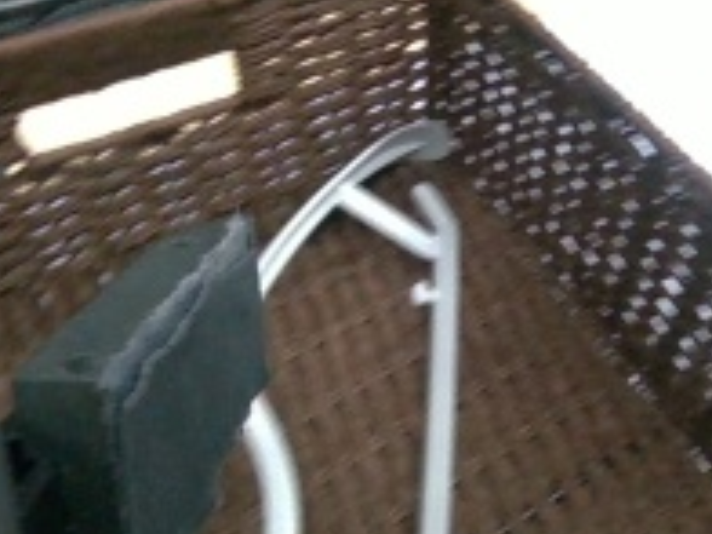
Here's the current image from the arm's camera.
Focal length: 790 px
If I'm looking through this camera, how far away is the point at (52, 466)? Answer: 7.0 cm, roughly.
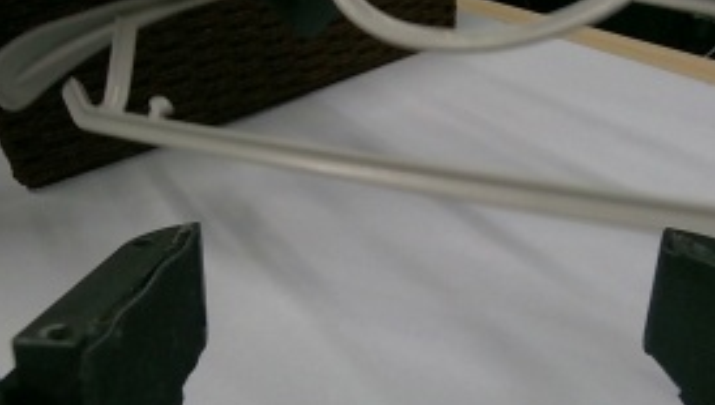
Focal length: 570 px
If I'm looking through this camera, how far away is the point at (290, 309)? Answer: 27.0 cm, roughly.
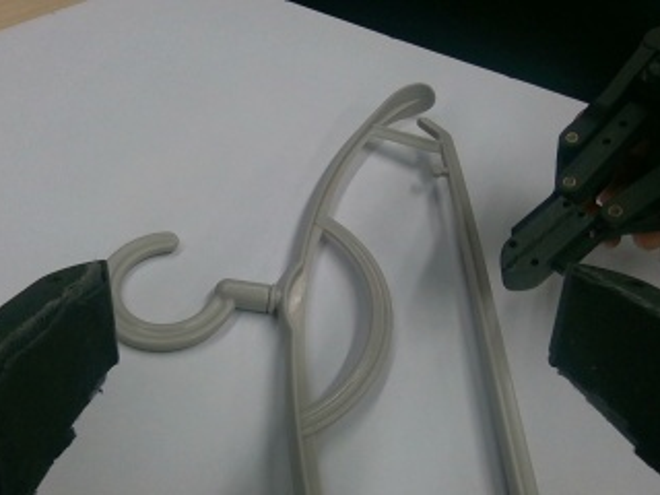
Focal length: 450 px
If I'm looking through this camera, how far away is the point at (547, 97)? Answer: 44.3 cm, roughly.
